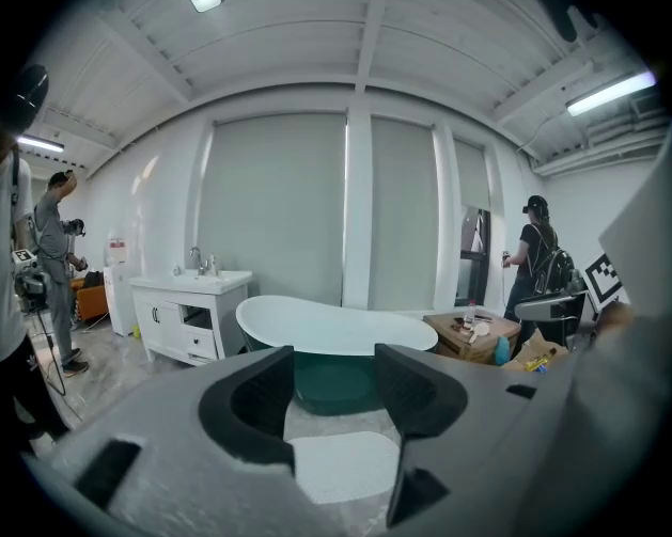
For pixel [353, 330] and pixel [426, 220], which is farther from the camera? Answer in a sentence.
Pixel [426, 220] is the more distant one.

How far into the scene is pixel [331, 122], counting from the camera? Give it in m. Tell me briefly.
Estimated at 1.36 m.

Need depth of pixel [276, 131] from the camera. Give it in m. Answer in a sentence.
Pixel [276, 131] sits about 1.34 m away.

